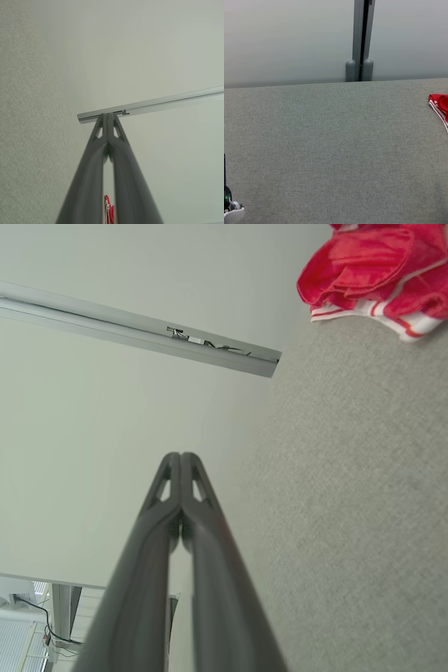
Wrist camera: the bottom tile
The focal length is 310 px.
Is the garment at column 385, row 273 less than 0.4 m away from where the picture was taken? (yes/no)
Yes
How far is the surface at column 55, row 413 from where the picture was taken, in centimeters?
70.1 cm from the camera.
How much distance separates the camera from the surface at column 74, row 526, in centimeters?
Maybe 93.8 cm.
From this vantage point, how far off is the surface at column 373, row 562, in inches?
Around 7.5 in.
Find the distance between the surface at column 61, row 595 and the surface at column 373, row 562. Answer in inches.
60.6 in or so.
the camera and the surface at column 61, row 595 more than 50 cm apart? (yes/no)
Yes
